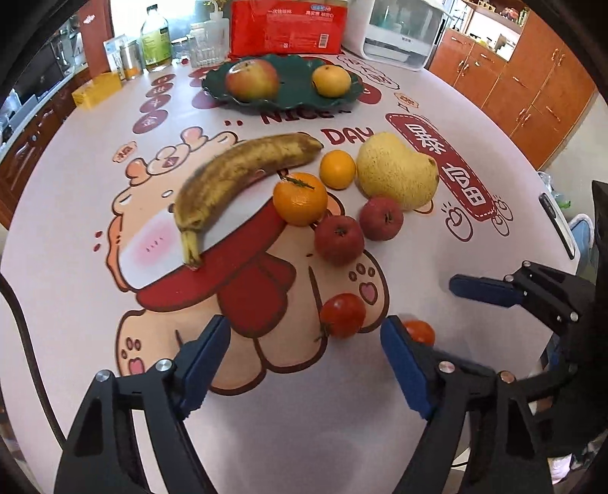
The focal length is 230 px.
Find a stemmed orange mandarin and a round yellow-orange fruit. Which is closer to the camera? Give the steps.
Stemmed orange mandarin: pixel (300, 198), depth ≈ 15.3 cm
Round yellow-orange fruit: pixel (331, 81), depth ≈ 24.2 cm
Depths: 15.3 < 24.2
Closer: stemmed orange mandarin
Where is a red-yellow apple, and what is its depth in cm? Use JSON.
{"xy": [252, 80], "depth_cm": 20.5}
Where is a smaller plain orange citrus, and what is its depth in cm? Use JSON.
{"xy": [337, 169], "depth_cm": 18.0}
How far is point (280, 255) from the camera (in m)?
0.166
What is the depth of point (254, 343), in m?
0.138
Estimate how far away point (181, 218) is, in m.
0.144
